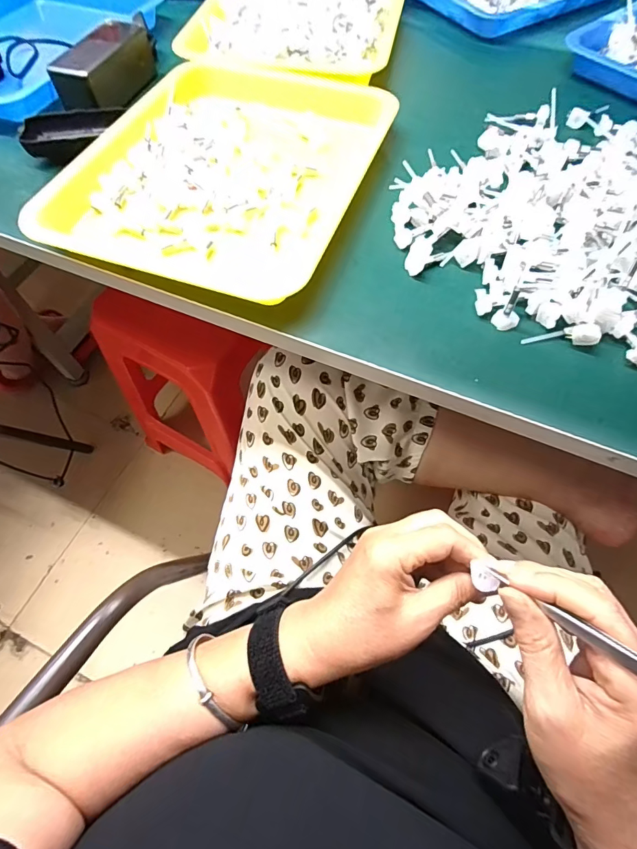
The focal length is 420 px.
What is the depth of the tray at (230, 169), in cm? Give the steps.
Endpoints: (29, 200), (312, 275)
Physical span ≈ 28.9 cm
Span in the image = √((312 − 29)² + (275 − 200)²) = 293 px
Depth = focal length × physical span ÷ span in the image = 420 × 28.9 ÷ 293 = 41.4 cm
